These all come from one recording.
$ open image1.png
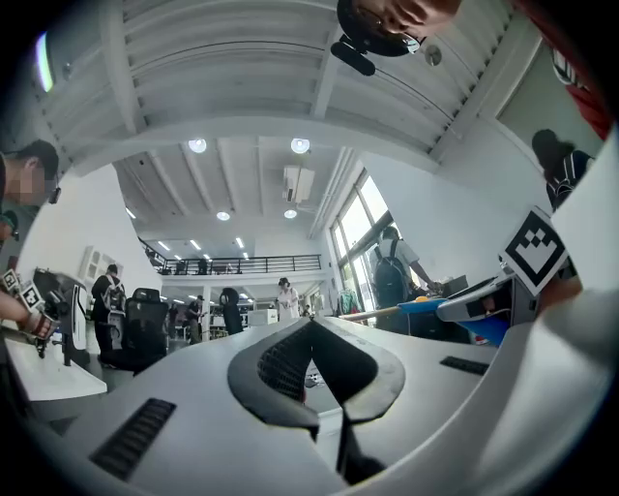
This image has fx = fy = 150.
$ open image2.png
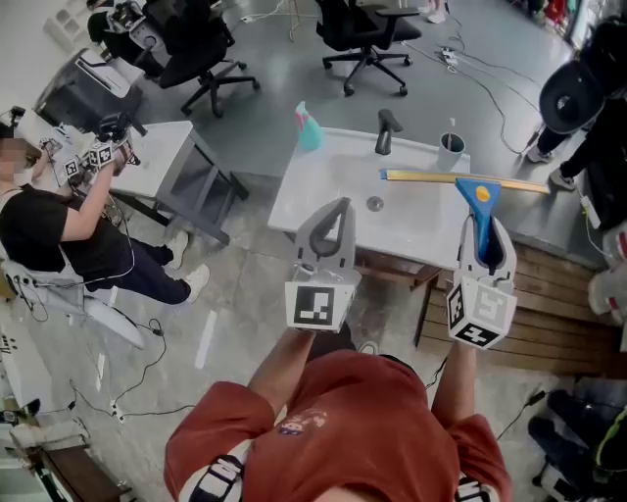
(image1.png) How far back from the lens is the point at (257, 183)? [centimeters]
Depth: 598 centimetres.

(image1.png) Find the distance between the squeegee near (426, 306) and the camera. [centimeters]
It's 21 centimetres away.

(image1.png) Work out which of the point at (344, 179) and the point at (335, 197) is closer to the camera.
The point at (344, 179) is closer.

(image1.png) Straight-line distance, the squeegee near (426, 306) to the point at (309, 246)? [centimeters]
About 755 centimetres apart.

